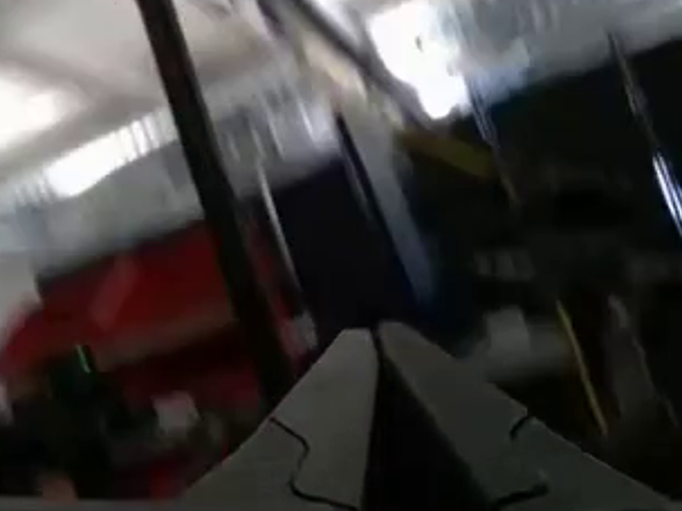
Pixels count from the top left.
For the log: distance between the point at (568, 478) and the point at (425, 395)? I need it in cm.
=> 2.0 cm
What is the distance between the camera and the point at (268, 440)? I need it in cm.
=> 7.0 cm
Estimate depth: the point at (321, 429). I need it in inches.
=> 2.8 in
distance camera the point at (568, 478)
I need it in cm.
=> 6.4 cm
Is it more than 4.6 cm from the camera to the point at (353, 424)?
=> yes
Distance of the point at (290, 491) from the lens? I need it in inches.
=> 2.4 in
